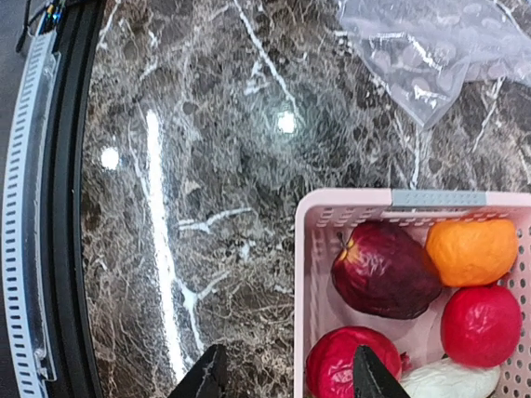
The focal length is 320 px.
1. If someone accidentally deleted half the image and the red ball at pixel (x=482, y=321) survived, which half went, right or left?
left
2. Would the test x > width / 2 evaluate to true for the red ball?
yes
